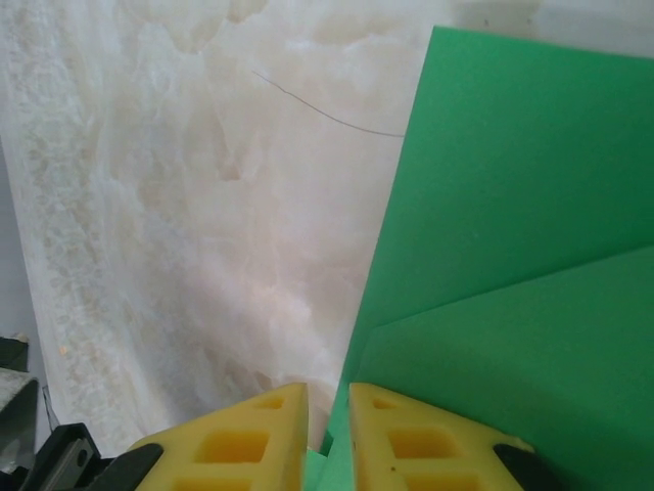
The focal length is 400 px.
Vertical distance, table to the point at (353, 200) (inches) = 0
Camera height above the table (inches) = 3
